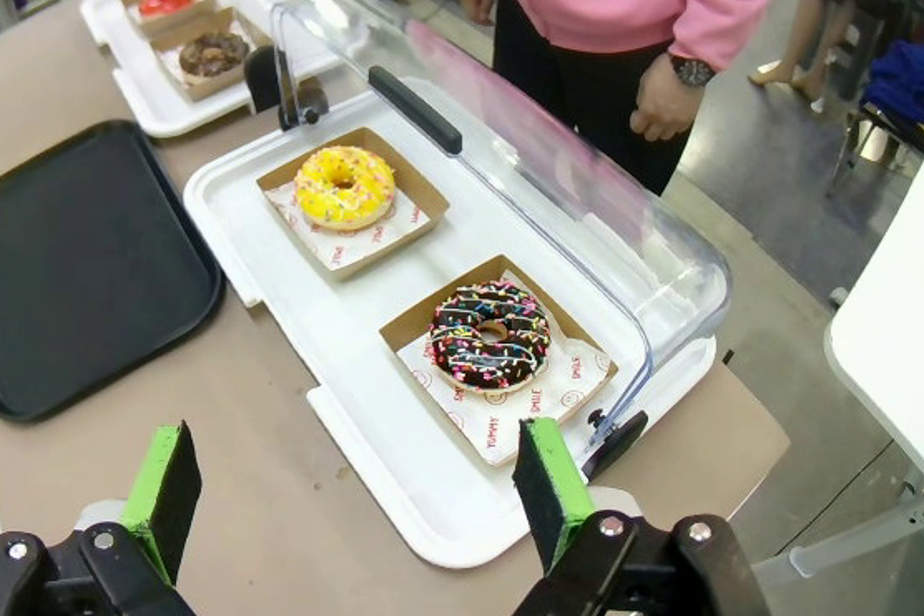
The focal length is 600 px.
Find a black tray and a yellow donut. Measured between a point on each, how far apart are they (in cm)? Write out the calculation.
Black tray: pixel (88, 269), depth ≈ 54.6 cm
Yellow donut: pixel (344, 186), depth ≈ 55.6 cm
Gap in the image plane ≈ 27.0 cm
Depth gap = 55.6 − 54.6 = 1.0 cm
Total distance = √(gap in the image plane² + depth gap²) = √(27.0² + 1.0²) = 27.0 cm
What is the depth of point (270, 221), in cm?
55.6
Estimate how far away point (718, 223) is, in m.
1.597
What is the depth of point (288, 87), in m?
0.578
